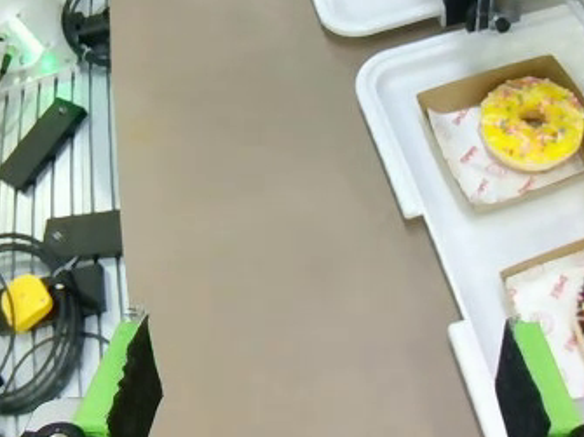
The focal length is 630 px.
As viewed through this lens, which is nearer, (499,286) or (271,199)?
(499,286)

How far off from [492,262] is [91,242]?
0.478m

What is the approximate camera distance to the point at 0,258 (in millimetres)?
764

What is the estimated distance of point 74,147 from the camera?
2.794 feet

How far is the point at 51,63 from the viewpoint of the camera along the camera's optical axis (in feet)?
3.014

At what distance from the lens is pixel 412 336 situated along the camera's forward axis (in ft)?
1.603

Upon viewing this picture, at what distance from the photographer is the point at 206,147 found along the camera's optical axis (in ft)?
2.026

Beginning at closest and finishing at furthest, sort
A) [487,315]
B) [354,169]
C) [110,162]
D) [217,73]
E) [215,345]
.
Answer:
[487,315], [215,345], [354,169], [217,73], [110,162]

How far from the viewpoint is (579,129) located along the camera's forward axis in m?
0.506

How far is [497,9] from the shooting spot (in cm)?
55.7

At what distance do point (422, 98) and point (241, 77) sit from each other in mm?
200

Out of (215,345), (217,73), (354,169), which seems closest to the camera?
(215,345)

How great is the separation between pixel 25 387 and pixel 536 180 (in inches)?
23.01

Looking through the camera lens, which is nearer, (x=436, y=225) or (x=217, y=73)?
(x=436, y=225)

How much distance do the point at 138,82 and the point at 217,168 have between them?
0.161 metres

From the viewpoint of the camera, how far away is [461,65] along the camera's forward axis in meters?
0.583

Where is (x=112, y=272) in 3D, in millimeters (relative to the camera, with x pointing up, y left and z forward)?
(-66, 212, 729)

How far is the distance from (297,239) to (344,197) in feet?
0.186

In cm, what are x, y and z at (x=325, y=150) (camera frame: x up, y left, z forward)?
(6.3, -3.1, 58.7)

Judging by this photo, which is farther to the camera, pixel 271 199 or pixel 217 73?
pixel 217 73

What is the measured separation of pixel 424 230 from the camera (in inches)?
20.83

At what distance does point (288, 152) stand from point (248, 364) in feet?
0.675

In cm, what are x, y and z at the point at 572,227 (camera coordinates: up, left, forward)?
(-1.1, -23.3, 49.3)
